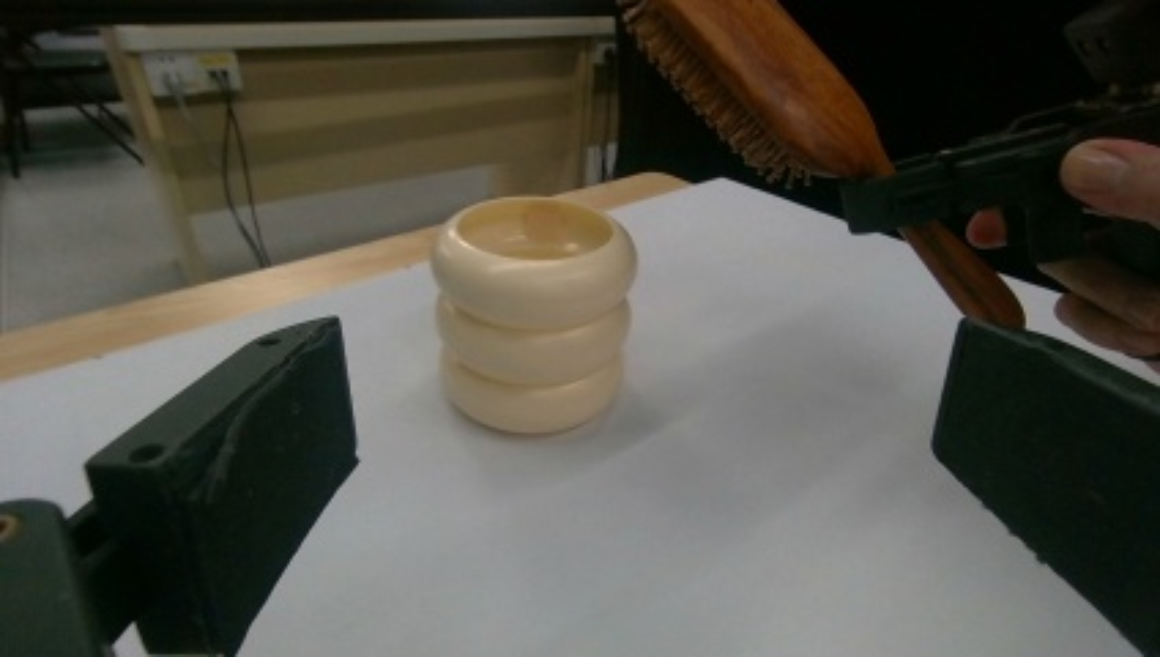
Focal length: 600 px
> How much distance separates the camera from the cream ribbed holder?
11 inches
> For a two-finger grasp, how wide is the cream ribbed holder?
4 inches
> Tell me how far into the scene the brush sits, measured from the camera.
9 inches
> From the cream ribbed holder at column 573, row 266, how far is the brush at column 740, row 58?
4 inches
